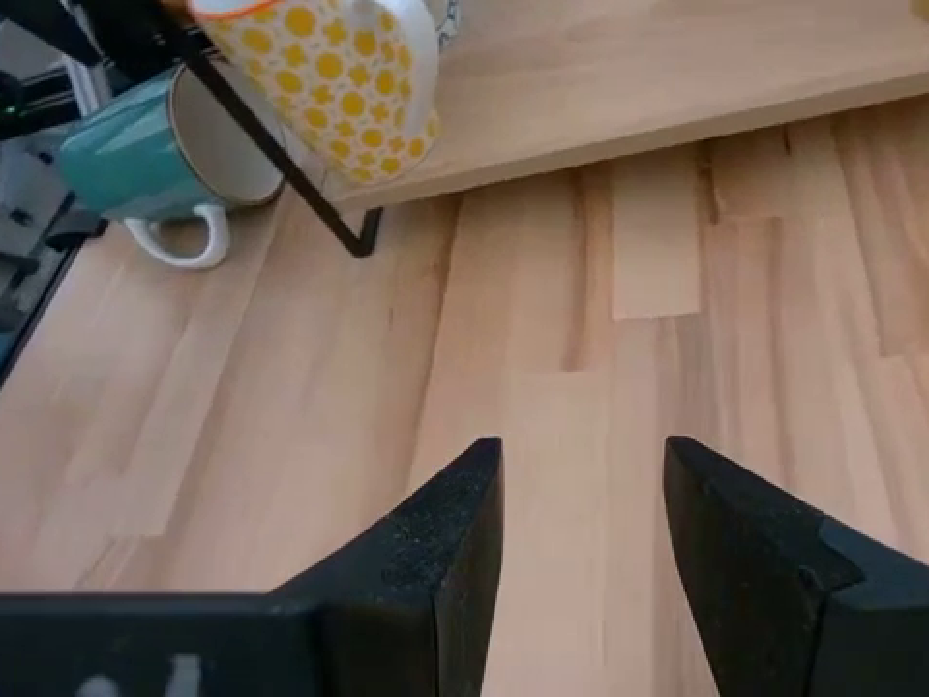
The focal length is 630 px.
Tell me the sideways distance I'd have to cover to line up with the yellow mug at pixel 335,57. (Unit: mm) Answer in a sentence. The TCP must translate sideways to align with the yellow mug at pixel 335,57, by 95 millimeters to the left.
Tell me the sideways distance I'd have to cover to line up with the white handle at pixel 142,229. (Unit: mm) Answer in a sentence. The TCP must translate sideways to align with the white handle at pixel 142,229, by 283 millimeters to the left.
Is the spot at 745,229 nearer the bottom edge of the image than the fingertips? No.
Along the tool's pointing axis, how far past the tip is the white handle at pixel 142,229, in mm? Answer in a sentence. The remaining forward travel before the fingers are even with the white handle at pixel 142,229 is 341 millimeters.
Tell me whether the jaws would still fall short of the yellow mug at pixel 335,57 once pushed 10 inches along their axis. No
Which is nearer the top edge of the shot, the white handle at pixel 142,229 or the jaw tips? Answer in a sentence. The white handle at pixel 142,229 is closer to the top edge than the jaw tips.
